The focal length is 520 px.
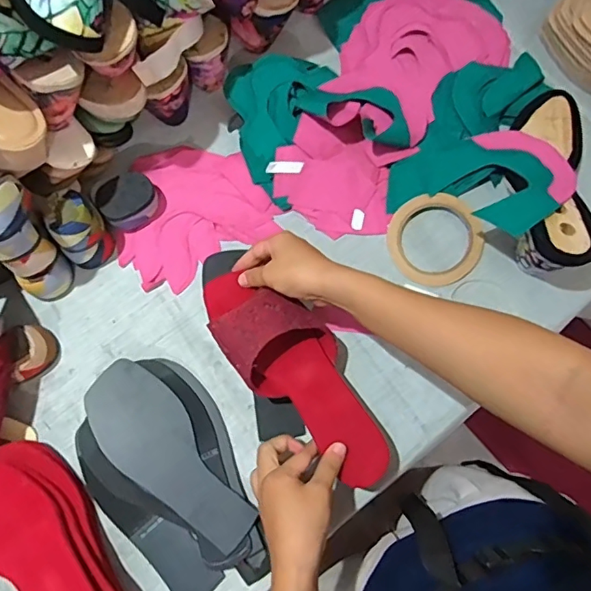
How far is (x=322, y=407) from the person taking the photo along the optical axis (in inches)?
19.11

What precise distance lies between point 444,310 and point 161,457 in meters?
0.305

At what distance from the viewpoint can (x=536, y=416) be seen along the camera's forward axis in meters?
0.349

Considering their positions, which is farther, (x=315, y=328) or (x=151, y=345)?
(x=151, y=345)

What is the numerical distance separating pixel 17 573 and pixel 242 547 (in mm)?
196

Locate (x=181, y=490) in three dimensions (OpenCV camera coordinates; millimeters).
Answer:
(-110, 188, 502)

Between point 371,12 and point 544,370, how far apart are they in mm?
509

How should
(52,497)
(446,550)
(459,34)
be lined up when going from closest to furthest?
(446,550), (52,497), (459,34)

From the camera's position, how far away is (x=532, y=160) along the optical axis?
577mm

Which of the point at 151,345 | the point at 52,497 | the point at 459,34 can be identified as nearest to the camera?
the point at 52,497

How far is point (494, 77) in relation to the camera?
611 mm

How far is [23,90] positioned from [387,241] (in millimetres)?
379

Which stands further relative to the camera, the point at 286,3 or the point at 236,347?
the point at 286,3

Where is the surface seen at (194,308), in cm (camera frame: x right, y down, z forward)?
(-11.0, 1.4, 56.5)

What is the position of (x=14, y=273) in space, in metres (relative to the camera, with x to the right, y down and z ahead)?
(-0.288, -0.022, 0.534)

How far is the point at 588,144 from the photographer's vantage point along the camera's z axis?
59.9cm

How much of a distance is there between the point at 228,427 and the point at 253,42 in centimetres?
44.9

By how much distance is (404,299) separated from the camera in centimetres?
41.8

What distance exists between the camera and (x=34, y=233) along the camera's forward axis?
19.51 inches

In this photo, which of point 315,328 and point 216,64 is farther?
point 216,64

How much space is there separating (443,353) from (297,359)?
0.522 feet

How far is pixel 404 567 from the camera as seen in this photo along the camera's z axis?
425 mm

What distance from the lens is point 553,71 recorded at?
64.4cm
